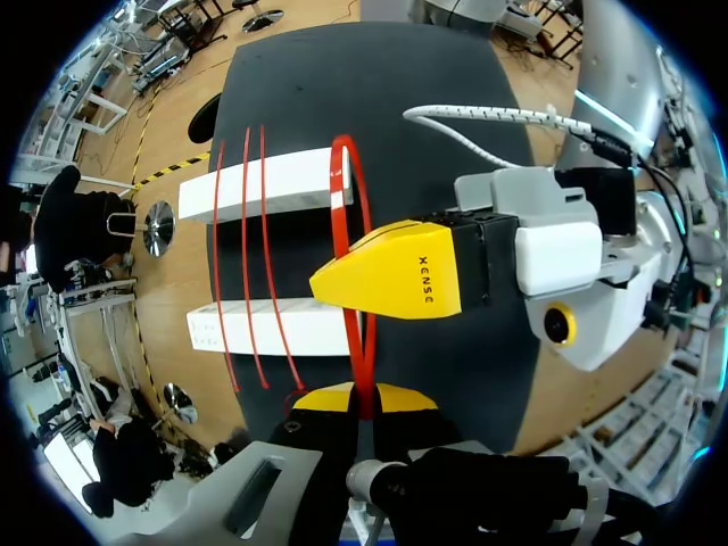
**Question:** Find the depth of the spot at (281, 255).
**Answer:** 40.4 cm

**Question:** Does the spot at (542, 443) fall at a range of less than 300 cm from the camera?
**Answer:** Yes

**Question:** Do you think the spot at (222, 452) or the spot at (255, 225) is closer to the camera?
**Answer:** The spot at (255, 225)

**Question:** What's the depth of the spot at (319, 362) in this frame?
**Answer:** 42.8 cm

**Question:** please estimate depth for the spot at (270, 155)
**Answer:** 38.1 cm

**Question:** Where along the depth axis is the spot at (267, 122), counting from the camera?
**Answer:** 37.2 cm

